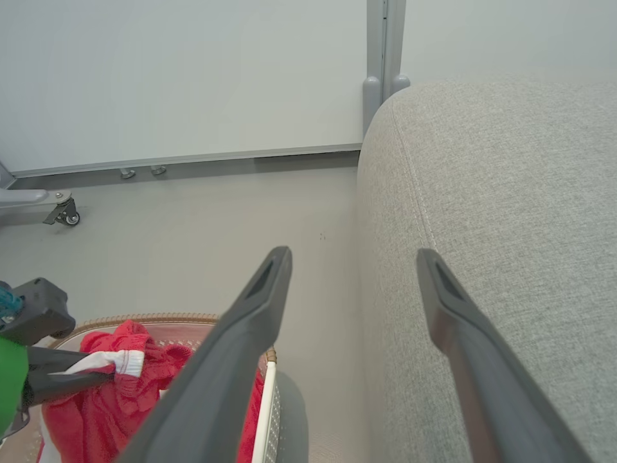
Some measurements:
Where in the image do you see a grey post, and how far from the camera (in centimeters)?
(383,63), 66.4 centimetres
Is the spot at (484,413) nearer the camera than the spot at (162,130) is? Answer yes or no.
yes
